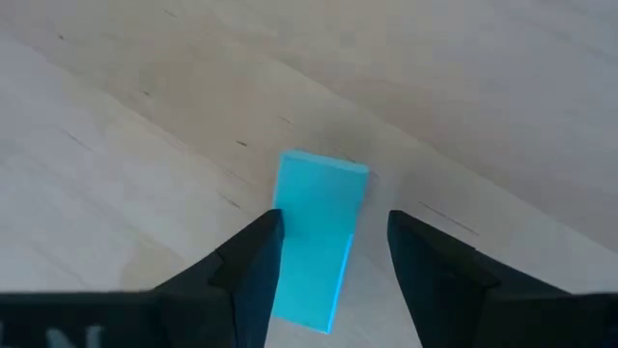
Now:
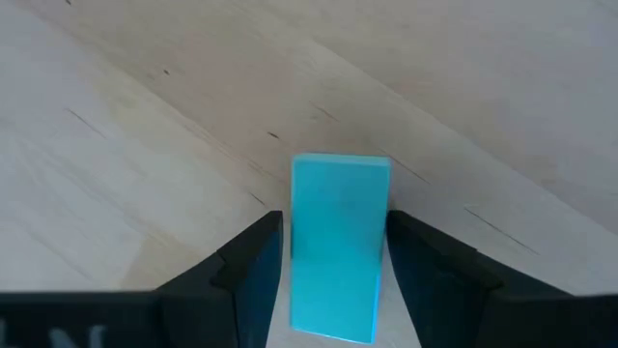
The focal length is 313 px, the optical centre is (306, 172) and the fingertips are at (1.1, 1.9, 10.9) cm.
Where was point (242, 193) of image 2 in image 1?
[220, 199]
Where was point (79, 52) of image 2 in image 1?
[74, 82]
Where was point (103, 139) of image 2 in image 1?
[95, 156]
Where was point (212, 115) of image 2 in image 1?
[191, 130]
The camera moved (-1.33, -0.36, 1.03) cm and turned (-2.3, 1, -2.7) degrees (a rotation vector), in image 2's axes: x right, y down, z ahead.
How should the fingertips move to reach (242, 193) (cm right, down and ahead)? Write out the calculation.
Same point in image 1: (220, 199)
Lens distortion: small
Without the rotation = (220, 199) rotated by (2.3, -1, 2.7) degrees = (213, 182)
Shift in x = 213 - 242 = -29 px
Pixels from centre = 213 - 306 = -93 px
Depth = (focal length * move right - pixels from centre * move ahead) / shift = (313 * (-1.33) - (-93) * 1.03) / (-29) = (-416.29 - (-95.79)) / (-29) = -320.5 / (-29) = 11.1 cm
Right of the camera = (x - centre x) * depth / focal length = (242 - 306) * 11.1 / 313 = -2.3 cm
Down from the camera = (y - centre y) * depth / focal length = (193 - 172) * 11.1 / 313 = 0.7 cm
From the fingertips = (right, down, depth) - fingertips = (-2.3, 0.7, 11.1) - (1.1, 1.9, 10.9) = (-3.4, -1.2, 0.2) cm
Between the fingers? maybe
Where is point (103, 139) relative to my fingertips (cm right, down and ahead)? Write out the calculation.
Same point in image 1: (95, 156)
Lens distortion: small, but there's too little parallax to triangulate reliably
Depth by eye: about 11.7 cm
Right of the camera = (x - centre x) * depth / focal length = (103 - 306) * 11.7 / 313 = -7.6 cm
Down from the camera = (y - centre y) * depth / focal length = (139 - 172) * 11.7 / 313 = -1.2 cm
From the fingertips = (right, down, depth) - fingertips = (-7.6, -1.2, 11.7) - (1.1, 1.9, 10.9) = (-8.7, -3.1, 0.8) cm
Between the fingers? no
